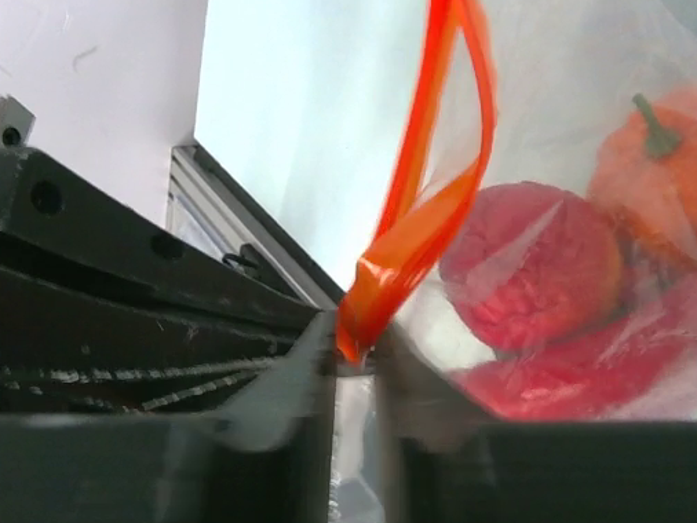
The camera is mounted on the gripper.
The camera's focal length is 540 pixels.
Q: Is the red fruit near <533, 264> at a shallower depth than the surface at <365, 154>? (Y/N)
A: Y
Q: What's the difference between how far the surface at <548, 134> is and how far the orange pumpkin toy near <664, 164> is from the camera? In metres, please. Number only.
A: 0.076
